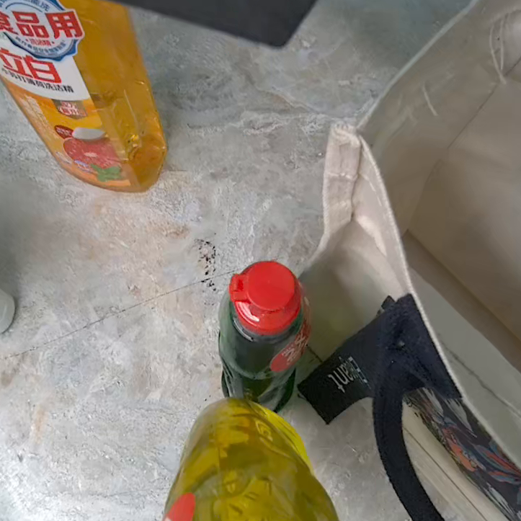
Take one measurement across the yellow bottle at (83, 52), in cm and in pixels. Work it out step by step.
True size ~ 9.5 cm
Edge pixels: (13, 99), (130, 22)
Apparent size = sqrt((130 - 13)**2 + (99 - 22)**2) = 140 px
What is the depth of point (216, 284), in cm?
42.0
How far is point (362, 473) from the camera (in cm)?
38.4
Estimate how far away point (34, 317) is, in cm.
41.1
